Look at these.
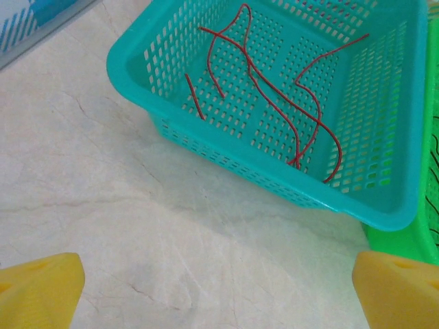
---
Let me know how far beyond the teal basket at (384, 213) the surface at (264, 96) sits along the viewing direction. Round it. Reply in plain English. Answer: by 13 cm
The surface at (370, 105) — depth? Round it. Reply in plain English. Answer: 31 cm from the camera.
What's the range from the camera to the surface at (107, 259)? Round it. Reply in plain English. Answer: Looks like 23 cm.
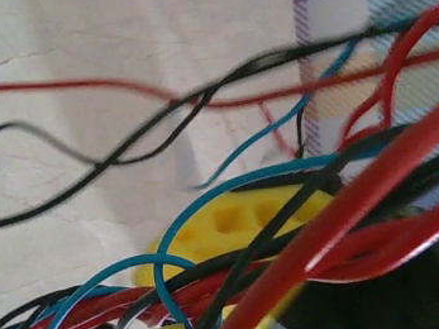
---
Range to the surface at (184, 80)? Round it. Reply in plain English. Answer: I'd say 46 cm.
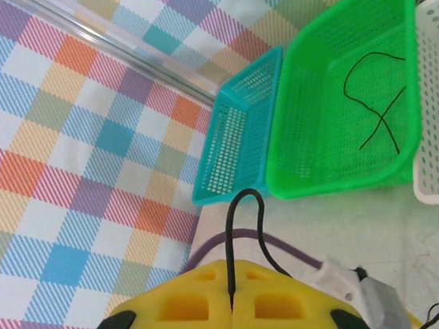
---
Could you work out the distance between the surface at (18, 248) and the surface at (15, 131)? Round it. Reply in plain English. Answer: Estimated: 28 cm.
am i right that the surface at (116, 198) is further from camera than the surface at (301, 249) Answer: yes
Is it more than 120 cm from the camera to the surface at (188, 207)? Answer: no
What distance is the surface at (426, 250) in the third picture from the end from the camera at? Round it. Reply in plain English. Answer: Maybe 21 cm.
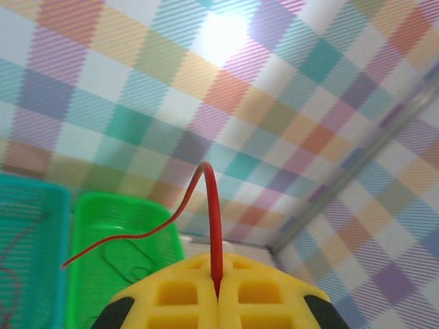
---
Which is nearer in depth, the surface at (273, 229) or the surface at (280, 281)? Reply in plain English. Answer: I'd say the surface at (280, 281).
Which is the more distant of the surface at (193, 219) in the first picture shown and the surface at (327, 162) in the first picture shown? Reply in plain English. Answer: The surface at (327, 162) in the first picture shown lies farther out.
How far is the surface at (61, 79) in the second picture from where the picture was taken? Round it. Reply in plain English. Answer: The camera is 34 cm from the surface at (61, 79) in the second picture.
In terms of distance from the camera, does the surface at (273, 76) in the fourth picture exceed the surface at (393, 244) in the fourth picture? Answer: no
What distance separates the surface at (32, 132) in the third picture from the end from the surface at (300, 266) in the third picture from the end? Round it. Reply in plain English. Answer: Close to 29 cm.
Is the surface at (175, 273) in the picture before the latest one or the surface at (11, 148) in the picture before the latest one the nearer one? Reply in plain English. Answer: the surface at (11, 148) in the picture before the latest one
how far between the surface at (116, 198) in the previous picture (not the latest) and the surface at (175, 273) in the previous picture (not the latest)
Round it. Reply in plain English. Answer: Roughly 28 cm.
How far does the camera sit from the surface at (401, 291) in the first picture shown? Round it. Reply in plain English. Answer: Looks like 7 cm.
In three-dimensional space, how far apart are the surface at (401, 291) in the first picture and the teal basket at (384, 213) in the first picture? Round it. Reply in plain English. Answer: Straight line: 16 cm.
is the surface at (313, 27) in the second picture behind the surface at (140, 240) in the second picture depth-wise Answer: yes
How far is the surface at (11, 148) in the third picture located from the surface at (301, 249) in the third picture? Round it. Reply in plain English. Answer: It comes to 70 cm.
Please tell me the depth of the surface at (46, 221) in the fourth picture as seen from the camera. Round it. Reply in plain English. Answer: Estimated at 64 cm.
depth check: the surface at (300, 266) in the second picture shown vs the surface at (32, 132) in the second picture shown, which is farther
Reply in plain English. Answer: The surface at (32, 132) in the second picture shown lies farther out.
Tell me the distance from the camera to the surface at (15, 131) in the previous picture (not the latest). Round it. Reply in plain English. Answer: The camera is 75 cm from the surface at (15, 131) in the previous picture (not the latest).
